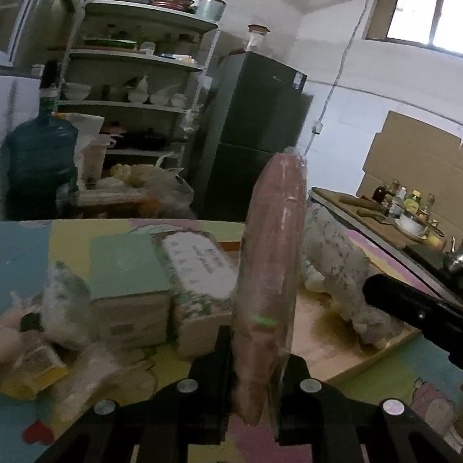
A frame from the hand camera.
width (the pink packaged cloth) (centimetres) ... 2
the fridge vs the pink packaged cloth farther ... fridge
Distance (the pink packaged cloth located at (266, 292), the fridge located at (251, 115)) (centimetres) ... 196
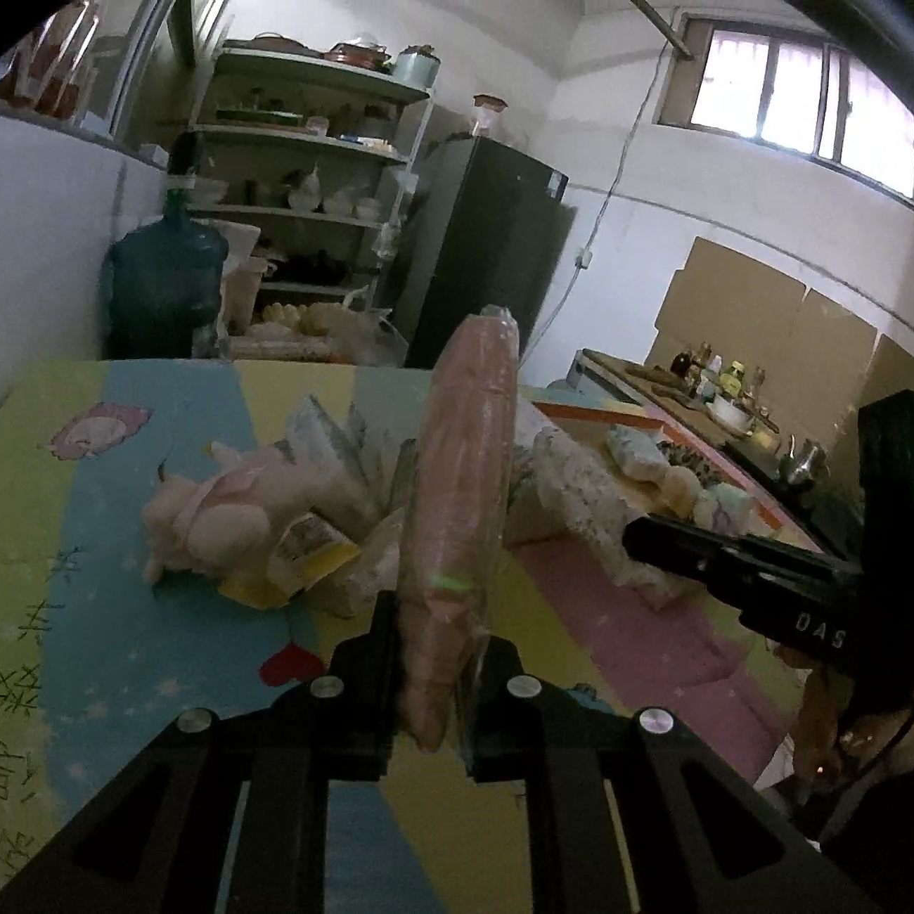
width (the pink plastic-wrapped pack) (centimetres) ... 2
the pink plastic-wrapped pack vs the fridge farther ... fridge
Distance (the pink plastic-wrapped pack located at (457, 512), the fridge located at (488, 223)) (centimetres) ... 202
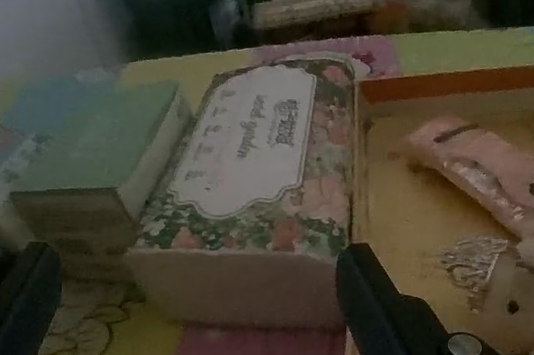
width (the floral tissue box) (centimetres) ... 8
